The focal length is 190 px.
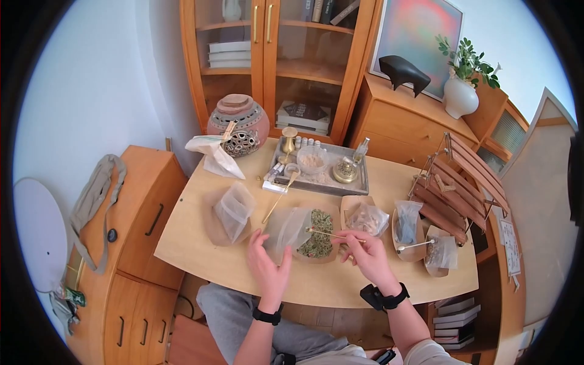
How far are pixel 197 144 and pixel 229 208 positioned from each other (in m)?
0.20

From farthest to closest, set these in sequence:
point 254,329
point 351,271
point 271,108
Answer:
point 271,108 > point 351,271 > point 254,329

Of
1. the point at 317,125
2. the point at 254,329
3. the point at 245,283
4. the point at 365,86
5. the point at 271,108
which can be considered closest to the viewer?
the point at 254,329

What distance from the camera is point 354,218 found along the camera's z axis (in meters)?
0.50

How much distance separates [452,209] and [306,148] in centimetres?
62.7

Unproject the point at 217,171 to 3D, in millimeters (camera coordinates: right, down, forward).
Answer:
(-262, -25, 559)

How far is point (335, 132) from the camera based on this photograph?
0.86 meters

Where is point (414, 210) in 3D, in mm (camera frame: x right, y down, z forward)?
(364, 99, 505)

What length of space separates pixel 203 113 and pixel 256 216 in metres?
0.67

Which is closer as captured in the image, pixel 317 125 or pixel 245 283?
pixel 245 283

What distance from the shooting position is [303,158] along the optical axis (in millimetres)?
610

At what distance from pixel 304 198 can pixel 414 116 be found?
22.83 inches

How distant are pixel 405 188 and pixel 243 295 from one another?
2.187ft

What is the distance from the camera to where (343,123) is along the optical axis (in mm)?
821

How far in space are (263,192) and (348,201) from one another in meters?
0.25

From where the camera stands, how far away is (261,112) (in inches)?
21.77

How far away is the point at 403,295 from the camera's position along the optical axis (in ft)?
0.88

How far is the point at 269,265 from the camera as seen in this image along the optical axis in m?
0.35

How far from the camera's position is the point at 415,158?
81.9cm

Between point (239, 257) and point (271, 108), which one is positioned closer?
point (239, 257)

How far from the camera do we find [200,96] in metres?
0.78

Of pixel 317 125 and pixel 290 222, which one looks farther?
pixel 317 125

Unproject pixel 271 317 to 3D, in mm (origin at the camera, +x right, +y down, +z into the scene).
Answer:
(-57, 289, 310)
